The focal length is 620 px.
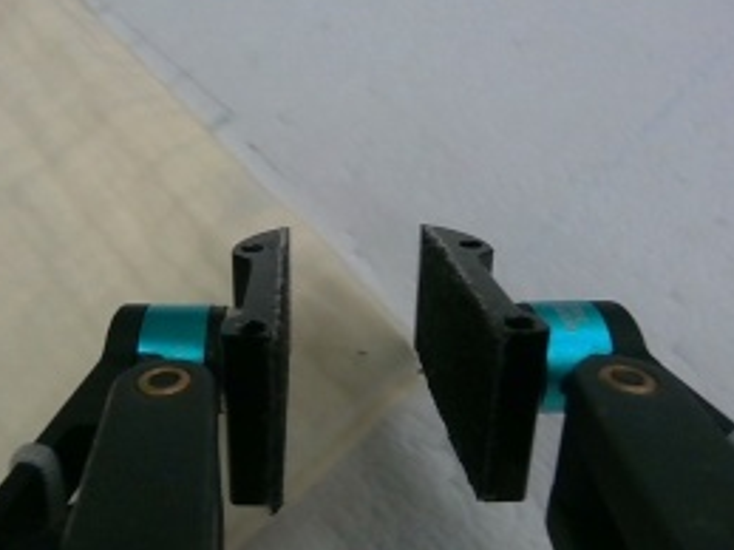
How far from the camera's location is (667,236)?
0.452 ft

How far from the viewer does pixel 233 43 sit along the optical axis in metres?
0.162

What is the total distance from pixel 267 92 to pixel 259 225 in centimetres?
3.9

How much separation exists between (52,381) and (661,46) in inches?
6.44

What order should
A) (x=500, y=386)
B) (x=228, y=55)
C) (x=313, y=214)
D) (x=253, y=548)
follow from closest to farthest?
(x=500, y=386), (x=253, y=548), (x=313, y=214), (x=228, y=55)

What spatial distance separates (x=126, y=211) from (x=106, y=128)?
0.026 meters

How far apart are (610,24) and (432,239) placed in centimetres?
10.2

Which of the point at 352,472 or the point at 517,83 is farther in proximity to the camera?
the point at 517,83

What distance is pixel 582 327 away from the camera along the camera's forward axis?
0.263 ft

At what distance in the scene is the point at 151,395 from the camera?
0.063m

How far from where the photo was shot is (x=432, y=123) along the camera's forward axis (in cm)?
15.1

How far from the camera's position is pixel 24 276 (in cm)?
13.2

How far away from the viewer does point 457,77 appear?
0.513 ft

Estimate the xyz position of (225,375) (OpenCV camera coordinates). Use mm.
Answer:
(-17, 12, 72)

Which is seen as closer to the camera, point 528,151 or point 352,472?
point 352,472

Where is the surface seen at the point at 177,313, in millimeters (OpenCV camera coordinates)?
(-25, 5, 80)

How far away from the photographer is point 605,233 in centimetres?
13.8

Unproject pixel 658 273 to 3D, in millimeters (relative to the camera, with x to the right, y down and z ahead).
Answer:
(59, 0, 134)

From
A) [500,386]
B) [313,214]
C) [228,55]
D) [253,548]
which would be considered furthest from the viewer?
[228,55]

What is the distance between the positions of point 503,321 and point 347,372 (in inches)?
2.16

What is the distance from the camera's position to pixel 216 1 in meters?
0.169

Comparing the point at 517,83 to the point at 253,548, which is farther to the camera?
the point at 517,83

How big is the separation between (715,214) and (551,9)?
0.220 ft
